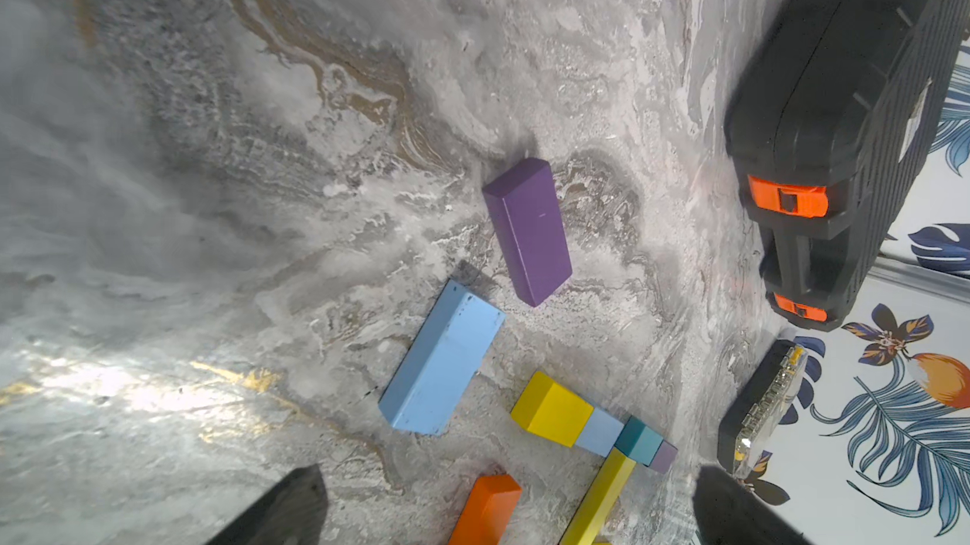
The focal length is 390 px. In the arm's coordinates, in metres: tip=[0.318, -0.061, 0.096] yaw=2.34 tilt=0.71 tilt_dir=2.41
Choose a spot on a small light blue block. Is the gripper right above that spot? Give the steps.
Small light blue block: at (598, 432)
Spot straight below the gripper: (366, 333)
Error right in the picture ≈ 0.143 m
Error up in the picture ≈ -0.130 m
Picture right, in the arm's axes = (cos(yaw), sin(yaw)) = (cos(2.34), sin(2.34)) = (-0.696, 0.718)
Picture up, in the arm's axes = (-sin(yaw), cos(yaw)) = (-0.718, -0.696)
Move = error right × picture right + error up × picture up = 0.143 × (-0.696, 0.718) + (-0.130) × (-0.718, -0.696) = (-0.006, 0.193) m
Goal = tip + move = (0.318, -0.061) + (-0.006, 0.193) = (0.312, 0.132) m
Distance to move = √((-0.006)² + 0.193²) = 0.193 m
Lined up (within 0.02 m)? 0.193 ≥ 0.02, so no
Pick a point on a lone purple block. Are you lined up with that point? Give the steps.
Lone purple block: at (530, 227)
Spot straight below the gripper: (366, 333)
Error right in the picture ≈ 0.072 m
Error up in the picture ≈ 0.029 m
Picture right, in the arm's axes = (cos(yaw), sin(yaw)) = (cos(2.34), sin(2.34)) = (-0.696, 0.718)
Picture up, in the arm's axes = (-sin(yaw), cos(yaw)) = (-0.718, -0.696)
Move = error right × picture right + error up × picture up = 0.072 × (-0.696, 0.718) + 0.029 × (-0.718, -0.696) = (-0.071, 0.032) m
Goal = tip + move = (0.318, -0.061) + (-0.071, 0.032) = (0.247, -0.029) m
Distance to move = √((-0.071)² + 0.032²) = 0.078 m
Lined up (within 0.02 m)? 0.078 ≥ 0.02, so no
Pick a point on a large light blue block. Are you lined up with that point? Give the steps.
Large light blue block: at (442, 362)
Spot straight below the gripper: (366, 333)
Error right in the picture ≈ 0.024 m
Error up in the picture ≈ -0.017 m
Picture right, in the arm's axes = (cos(yaw), sin(yaw)) = (cos(2.34), sin(2.34)) = (-0.696, 0.718)
Picture up, in the arm's axes = (-sin(yaw), cos(yaw)) = (-0.718, -0.696)
Move = error right × picture right + error up × picture up = 0.024 × (-0.696, 0.718) + (-0.017) × (-0.718, -0.696) = (-0.004, 0.029) m
Goal = tip + move = (0.318, -0.061) + (-0.004, 0.029) = (0.314, -0.032) m
Distance to move = √((-0.004)² + 0.029²) = 0.029 m
Lined up (within 0.02 m)? 0.029 ≥ 0.02, so no
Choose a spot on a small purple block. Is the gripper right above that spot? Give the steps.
Small purple block: at (665, 456)
Spot straight below the gripper: (366, 333)
Error right in the picture ≈ 0.268 m
Error up in the picture ≈ -0.242 m
Picture right, in the arm's axes = (cos(yaw), sin(yaw)) = (cos(2.34), sin(2.34)) = (-0.696, 0.718)
Picture up, in the arm's axes = (-sin(yaw), cos(yaw)) = (-0.718, -0.696)
Move = error right × picture right + error up × picture up = 0.268 × (-0.696, 0.718) + (-0.242) × (-0.718, -0.696) = (-0.013, 0.361) m
Goal = tip + move = (0.318, -0.061) + (-0.013, 0.361) = (0.305, 0.300) m
Distance to move = √((-0.013)² + 0.361²) = 0.361 m
Lined up (within 0.02 m)? 0.361 ≥ 0.02, so no
